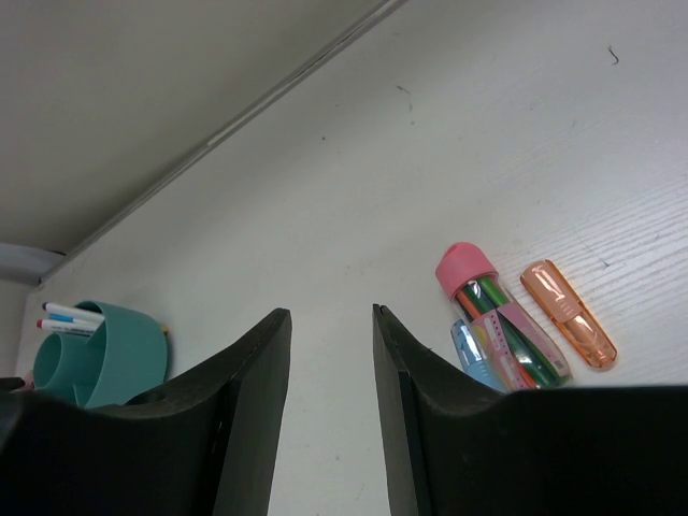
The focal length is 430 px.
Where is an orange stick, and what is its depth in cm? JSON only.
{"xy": [568, 315], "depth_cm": 29.6}
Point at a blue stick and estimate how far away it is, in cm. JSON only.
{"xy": [474, 348], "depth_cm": 32.0}
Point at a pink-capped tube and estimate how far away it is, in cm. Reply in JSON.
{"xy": [489, 306], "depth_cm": 30.1}
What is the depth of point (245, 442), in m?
0.082
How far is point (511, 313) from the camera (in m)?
0.292
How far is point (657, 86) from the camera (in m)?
0.323
